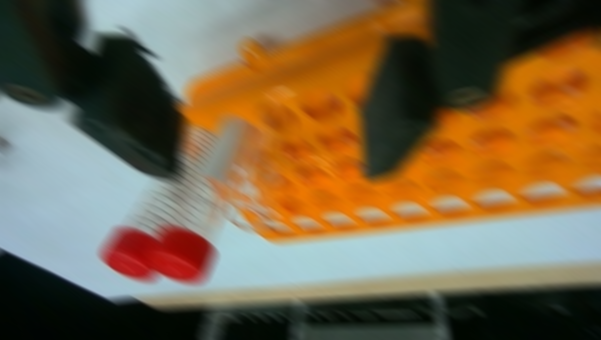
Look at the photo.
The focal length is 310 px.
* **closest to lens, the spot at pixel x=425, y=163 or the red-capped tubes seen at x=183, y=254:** the red-capped tubes seen at x=183, y=254
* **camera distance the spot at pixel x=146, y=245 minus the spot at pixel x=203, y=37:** -5.9 centimeters
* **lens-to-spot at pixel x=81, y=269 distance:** 48.1 centimeters
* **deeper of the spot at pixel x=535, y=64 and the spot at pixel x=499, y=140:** the spot at pixel x=499, y=140
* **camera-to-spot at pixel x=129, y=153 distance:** 8.2 centimeters
